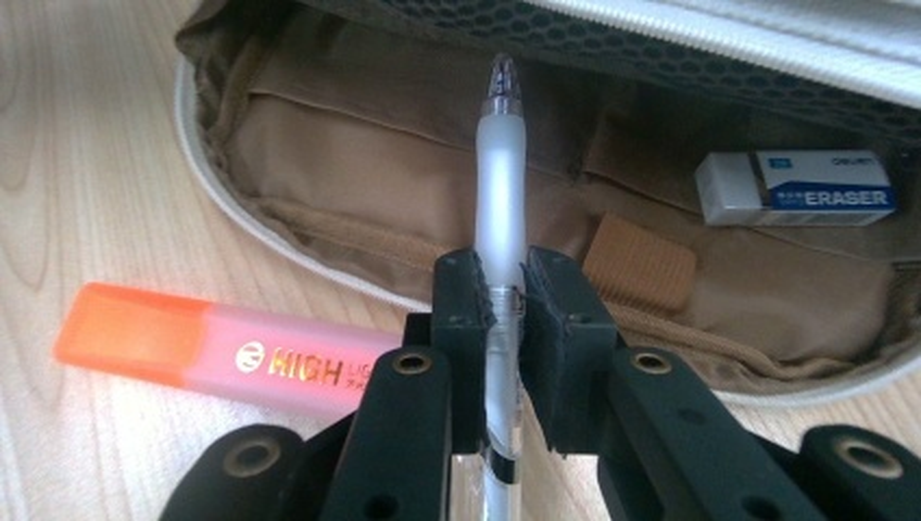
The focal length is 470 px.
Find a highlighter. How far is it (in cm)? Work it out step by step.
Location: (283, 363)
Edges: (218, 394), (234, 307)
Apparent size = sqrt((234 - 218)**2 + (394 - 307)**2) = 88 px
Physical size ~ 2.3 cm
Depth = focal length * physical size / apparent size = 470 * 2.3 / 88 = 12.3 cm
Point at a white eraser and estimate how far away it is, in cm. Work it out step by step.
Location: (776, 187)
Edges: (795, 153), (795, 224)
Apparent size = 224 - 153 = 71 px
Physical size ~ 1.8 cm
Depth = focal length * physical size / apparent size = 470 * 1.8 / 71 = 11.9 cm
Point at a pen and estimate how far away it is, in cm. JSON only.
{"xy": [500, 244], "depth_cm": 9.4}
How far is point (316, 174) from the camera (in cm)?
14.4
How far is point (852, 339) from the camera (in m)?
0.116
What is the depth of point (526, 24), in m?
0.098
